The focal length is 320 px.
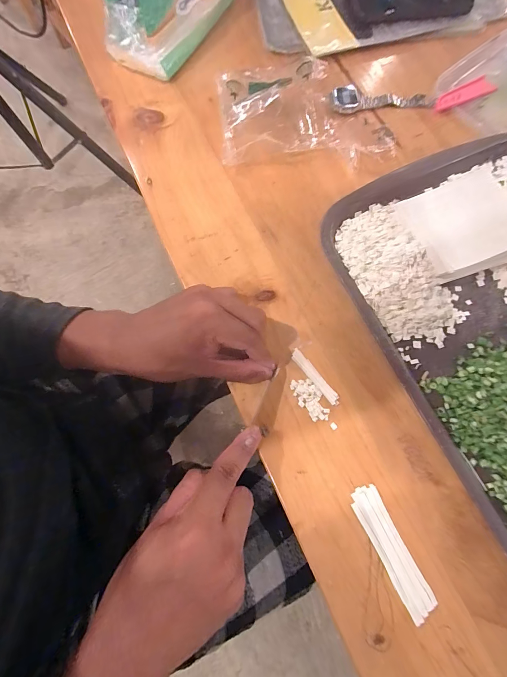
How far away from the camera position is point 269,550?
1.098 ft

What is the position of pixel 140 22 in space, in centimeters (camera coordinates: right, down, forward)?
(-13.6, -37.8, 37.7)

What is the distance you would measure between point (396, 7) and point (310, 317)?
472mm

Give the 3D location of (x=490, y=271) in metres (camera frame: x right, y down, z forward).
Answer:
(0.248, -0.071, 0.329)

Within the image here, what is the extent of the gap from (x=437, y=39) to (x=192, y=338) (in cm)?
54.3

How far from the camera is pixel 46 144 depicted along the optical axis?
4.700ft

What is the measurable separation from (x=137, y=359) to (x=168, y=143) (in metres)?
0.285

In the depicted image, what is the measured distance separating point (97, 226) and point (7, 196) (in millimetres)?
414

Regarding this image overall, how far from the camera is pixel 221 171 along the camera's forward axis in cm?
37.4

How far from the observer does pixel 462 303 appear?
1.046ft

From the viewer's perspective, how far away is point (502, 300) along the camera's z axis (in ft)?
1.052

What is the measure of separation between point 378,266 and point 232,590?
288 mm

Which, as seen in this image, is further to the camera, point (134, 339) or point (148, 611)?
point (134, 339)

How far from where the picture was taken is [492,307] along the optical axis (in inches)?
12.55

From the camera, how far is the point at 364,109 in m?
0.394

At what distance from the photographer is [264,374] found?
0.295m

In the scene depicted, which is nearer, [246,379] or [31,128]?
[246,379]

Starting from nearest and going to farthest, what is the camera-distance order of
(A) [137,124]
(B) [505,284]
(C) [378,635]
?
(C) [378,635] < (B) [505,284] < (A) [137,124]

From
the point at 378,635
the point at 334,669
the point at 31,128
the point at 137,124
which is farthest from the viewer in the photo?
the point at 31,128

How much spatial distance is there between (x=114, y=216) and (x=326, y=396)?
1.244 metres

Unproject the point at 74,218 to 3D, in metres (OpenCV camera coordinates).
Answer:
(-0.698, -0.472, 1.243)

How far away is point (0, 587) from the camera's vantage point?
0.768ft

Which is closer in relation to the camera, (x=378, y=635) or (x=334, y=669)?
(x=378, y=635)
